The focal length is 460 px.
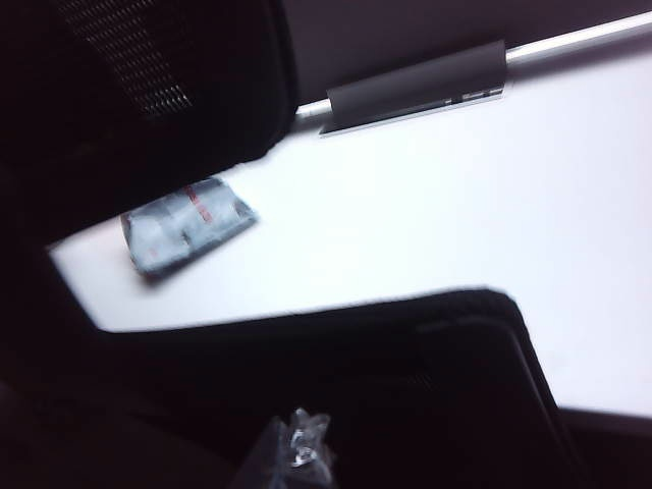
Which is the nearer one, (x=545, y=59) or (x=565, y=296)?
(x=565, y=296)

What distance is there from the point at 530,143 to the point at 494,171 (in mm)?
74

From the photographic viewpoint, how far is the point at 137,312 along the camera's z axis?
2.445ft

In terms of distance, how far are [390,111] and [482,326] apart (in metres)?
0.880

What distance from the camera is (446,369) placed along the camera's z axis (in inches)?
7.08

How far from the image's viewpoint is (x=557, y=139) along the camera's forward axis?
0.639 m

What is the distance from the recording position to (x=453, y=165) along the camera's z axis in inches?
27.51

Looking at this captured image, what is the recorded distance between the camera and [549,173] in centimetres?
58.7

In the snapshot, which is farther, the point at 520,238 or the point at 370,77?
the point at 370,77

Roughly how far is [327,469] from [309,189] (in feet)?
2.546

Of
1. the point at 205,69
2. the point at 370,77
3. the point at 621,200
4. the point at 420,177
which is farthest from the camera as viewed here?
the point at 370,77

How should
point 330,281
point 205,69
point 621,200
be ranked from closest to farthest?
point 205,69 → point 621,200 → point 330,281

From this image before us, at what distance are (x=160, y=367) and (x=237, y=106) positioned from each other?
125 mm

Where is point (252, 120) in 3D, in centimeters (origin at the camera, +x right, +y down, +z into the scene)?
(-3.1, -4.7, 17.8)

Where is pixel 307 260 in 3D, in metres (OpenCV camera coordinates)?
(-0.035, 0.025, 0.662)

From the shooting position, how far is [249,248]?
2.496 ft

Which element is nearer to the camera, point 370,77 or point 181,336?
point 181,336

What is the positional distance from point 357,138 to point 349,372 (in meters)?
0.797

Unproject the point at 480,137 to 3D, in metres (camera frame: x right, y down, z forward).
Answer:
(0.234, -0.168, 0.734)

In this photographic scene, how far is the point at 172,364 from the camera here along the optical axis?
21.5cm

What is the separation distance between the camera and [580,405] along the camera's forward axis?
351 mm

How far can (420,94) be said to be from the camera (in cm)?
94.6

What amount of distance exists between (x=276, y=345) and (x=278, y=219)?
2.029 feet
